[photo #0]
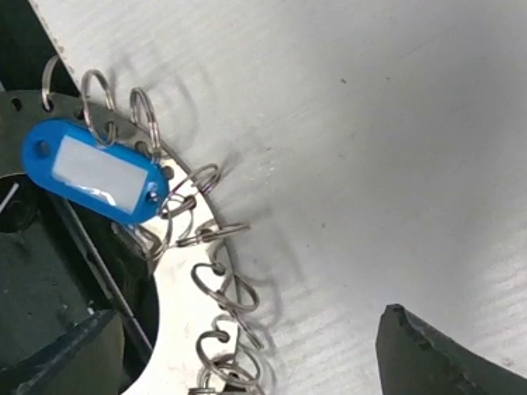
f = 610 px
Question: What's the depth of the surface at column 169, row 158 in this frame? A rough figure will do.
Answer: 192 millimeters

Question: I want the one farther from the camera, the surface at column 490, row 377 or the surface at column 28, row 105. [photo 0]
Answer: the surface at column 28, row 105

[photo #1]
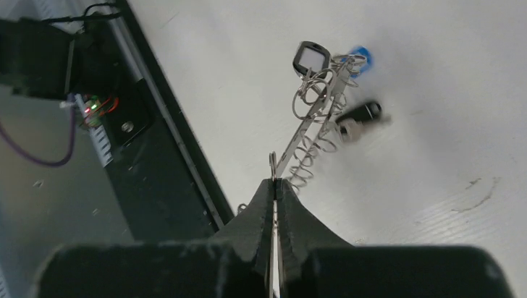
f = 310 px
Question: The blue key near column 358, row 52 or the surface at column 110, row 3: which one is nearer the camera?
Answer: the blue key near column 358, row 52

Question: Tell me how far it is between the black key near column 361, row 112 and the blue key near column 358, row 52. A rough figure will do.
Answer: 62 millimeters

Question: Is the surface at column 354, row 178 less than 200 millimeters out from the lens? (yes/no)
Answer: no

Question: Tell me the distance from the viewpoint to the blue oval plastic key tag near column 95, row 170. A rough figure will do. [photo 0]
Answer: 188 millimeters

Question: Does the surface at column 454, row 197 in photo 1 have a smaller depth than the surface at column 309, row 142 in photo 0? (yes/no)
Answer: no

